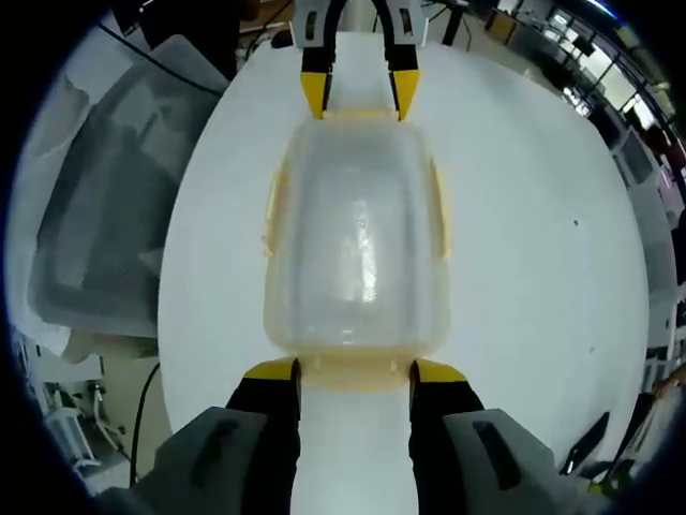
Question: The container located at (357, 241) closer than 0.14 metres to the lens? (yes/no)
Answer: No

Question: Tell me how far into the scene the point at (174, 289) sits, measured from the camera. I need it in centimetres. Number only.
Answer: 19

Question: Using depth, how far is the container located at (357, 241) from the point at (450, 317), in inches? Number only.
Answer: 4

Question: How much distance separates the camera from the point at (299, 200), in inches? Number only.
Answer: 8

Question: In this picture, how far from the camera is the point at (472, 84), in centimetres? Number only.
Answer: 29

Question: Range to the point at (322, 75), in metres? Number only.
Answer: 0.13

